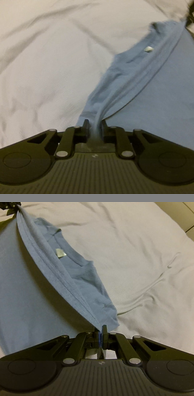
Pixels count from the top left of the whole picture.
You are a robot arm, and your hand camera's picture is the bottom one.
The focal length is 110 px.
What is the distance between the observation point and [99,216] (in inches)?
14.84

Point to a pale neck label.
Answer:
[60,252]

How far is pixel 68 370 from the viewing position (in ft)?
0.16

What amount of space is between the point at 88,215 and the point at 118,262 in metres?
0.26

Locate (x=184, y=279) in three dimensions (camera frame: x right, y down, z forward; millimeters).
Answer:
(339, -79, 329)

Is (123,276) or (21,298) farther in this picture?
(123,276)

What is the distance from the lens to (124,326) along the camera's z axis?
10.52 inches

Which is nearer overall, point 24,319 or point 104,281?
point 24,319

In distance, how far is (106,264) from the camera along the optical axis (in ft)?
1.01

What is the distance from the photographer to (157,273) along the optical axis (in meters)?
0.34

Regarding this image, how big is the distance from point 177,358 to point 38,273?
26.6 centimetres

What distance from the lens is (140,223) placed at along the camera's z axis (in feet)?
1.37

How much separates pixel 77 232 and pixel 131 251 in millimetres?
197

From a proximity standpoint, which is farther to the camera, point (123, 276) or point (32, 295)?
point (123, 276)

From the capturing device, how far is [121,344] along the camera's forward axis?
0.08 meters

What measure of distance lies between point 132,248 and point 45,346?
40.0 cm

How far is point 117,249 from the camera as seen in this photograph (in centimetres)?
34.5

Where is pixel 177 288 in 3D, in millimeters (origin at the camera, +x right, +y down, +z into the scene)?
(275, -40, 310)
